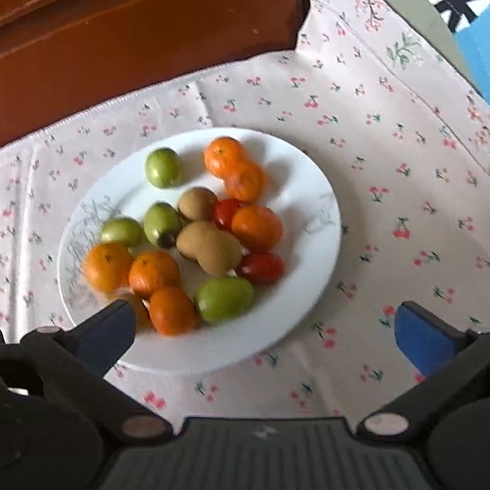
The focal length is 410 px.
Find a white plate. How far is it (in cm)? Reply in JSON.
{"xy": [299, 194], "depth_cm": 29.6}
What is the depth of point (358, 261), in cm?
26.6
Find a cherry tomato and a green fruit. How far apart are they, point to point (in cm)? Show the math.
Cherry tomato: at (262, 269), depth ≈ 25.0 cm
Green fruit: at (221, 299), depth ≈ 23.2 cm
Gap in the image plane ≈ 2.8 cm
Depth gap = 25.0 - 23.2 = 1.8 cm
Distance = √(gap in the image plane² + depth gap²) = √(2.8² + 1.8²) = 3.3 cm
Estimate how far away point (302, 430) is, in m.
0.06
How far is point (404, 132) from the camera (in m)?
0.32
